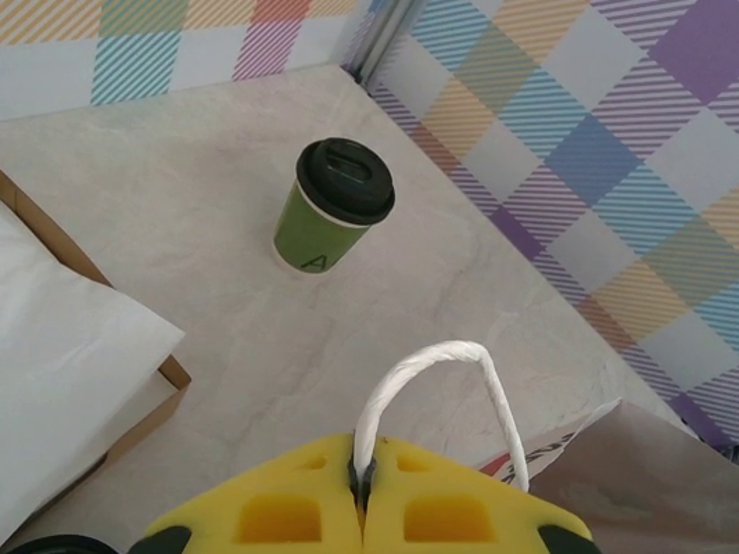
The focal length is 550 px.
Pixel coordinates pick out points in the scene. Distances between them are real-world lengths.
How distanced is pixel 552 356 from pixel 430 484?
0.59 meters

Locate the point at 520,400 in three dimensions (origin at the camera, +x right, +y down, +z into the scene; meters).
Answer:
(0.154, 0.127, 0.562)

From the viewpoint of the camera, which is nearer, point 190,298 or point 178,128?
point 190,298

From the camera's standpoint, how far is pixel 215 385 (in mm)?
417

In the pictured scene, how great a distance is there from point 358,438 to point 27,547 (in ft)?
0.93

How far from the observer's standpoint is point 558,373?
24.19 inches

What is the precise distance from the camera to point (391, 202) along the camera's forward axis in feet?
1.51

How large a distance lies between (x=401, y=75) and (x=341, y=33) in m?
0.12

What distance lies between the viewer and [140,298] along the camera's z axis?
1.406ft

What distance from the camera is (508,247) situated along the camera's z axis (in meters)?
0.71

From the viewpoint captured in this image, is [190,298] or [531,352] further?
[531,352]

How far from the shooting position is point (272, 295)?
19.32 inches

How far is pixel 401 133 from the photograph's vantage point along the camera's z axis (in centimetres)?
74.7

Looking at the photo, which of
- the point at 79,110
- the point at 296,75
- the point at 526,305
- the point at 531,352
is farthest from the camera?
the point at 296,75

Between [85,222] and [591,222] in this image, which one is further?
[591,222]

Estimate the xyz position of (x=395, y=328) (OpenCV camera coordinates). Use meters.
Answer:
(0.026, 0.051, 0.539)

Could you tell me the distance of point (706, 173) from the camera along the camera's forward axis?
24.49 inches

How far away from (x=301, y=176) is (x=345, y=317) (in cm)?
14.7

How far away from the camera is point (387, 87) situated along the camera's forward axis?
32.69 inches

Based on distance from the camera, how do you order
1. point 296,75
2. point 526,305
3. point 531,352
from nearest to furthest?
point 531,352 < point 526,305 < point 296,75

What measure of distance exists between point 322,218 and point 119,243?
17.1 centimetres

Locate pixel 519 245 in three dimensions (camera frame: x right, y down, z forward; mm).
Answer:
(219, -46, 800)

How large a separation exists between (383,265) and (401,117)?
348mm
